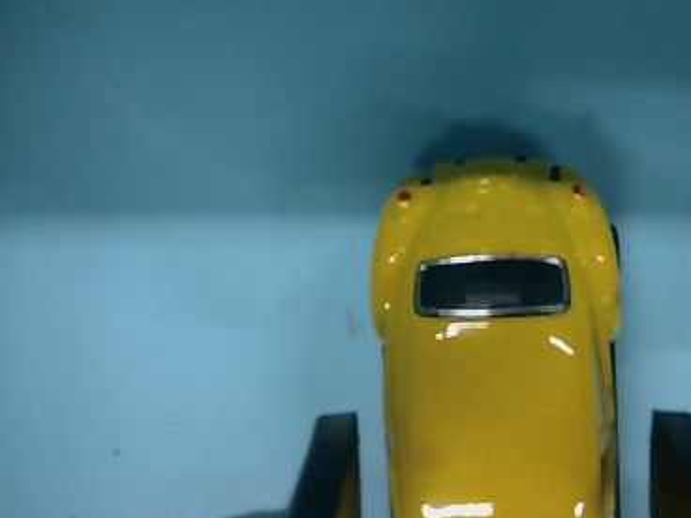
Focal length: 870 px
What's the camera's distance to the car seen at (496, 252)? 153 mm
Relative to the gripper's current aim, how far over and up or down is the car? Left 2 mm and up 41 mm
